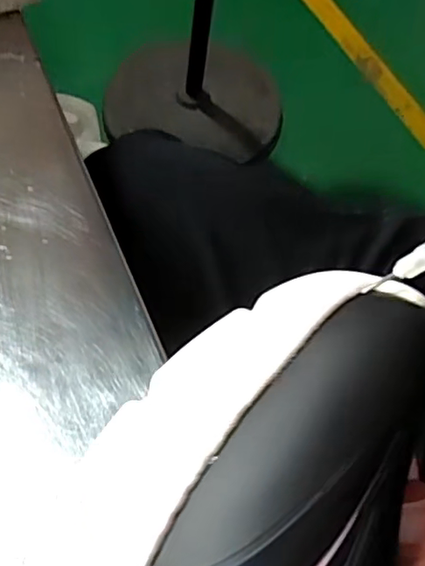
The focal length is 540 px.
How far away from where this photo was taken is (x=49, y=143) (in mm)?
314

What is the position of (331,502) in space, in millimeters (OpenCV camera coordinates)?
(22, 42, 102)

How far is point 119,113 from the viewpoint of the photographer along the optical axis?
1292mm

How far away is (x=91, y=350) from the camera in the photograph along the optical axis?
0.25m

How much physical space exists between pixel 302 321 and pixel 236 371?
1.8cm

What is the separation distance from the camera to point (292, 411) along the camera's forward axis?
0.381ft

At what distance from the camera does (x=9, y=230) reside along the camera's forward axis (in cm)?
28.3

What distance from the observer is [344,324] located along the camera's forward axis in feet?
0.41

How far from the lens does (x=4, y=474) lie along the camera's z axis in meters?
0.22

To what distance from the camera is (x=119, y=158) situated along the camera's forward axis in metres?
0.39

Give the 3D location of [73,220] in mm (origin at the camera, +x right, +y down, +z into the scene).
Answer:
(-76, -30, 291)

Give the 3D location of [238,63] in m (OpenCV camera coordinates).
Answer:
(0.040, -0.476, 1.363)

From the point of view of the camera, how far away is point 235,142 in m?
1.33
